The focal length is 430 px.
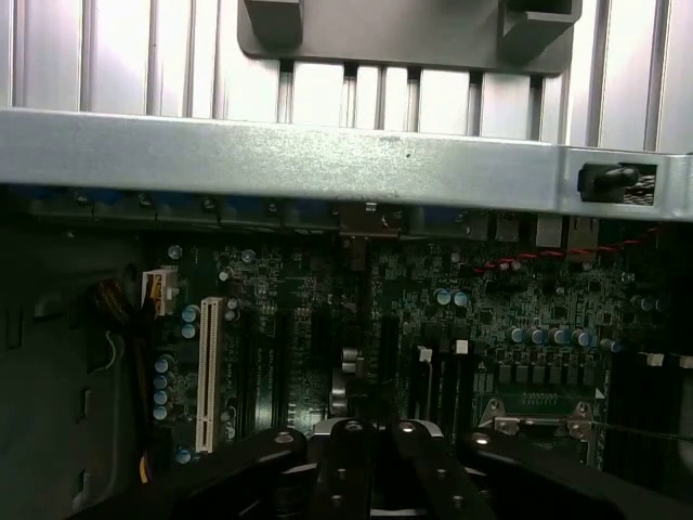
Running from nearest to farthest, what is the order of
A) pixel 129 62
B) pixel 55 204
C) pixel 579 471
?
pixel 579 471 < pixel 55 204 < pixel 129 62

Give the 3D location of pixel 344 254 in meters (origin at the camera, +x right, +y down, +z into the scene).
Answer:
(0.000, -0.006, 0.245)

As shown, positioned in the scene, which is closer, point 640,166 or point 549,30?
point 640,166

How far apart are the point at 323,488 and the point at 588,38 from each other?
314 mm

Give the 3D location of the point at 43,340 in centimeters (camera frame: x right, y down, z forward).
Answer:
(-11.4, 2.8, 15.9)

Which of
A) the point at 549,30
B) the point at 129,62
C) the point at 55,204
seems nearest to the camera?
the point at 55,204

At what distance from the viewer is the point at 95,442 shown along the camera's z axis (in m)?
0.201

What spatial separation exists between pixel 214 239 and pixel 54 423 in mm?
117

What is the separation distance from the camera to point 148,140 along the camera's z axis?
0.095 metres

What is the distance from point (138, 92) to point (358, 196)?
0.223 metres

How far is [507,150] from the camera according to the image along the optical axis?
0.328 ft

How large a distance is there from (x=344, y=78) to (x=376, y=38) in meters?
0.030

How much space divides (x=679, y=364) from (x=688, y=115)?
0.531ft

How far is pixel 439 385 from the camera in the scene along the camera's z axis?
0.251 m

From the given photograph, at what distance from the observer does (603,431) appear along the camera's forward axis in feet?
0.858

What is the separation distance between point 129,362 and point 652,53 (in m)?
0.372

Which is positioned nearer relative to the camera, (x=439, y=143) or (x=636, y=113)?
(x=439, y=143)

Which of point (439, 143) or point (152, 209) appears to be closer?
point (439, 143)

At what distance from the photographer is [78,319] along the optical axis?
7.14 inches

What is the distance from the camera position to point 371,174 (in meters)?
0.098

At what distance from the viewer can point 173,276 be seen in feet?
0.780

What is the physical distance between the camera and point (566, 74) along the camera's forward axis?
272mm

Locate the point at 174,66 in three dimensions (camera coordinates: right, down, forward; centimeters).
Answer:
(-10.5, -12.2, 25.9)
